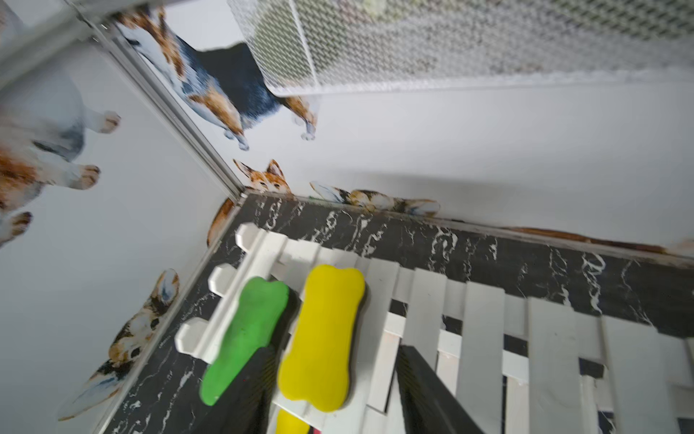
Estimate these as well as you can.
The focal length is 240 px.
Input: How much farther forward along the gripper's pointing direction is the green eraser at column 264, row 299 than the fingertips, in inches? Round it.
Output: About 2 inches
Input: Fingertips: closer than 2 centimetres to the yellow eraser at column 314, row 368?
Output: No
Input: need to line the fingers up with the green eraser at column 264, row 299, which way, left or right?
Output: Left
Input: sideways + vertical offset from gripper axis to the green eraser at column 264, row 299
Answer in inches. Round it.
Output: 2 inches to the left, 1 inch down
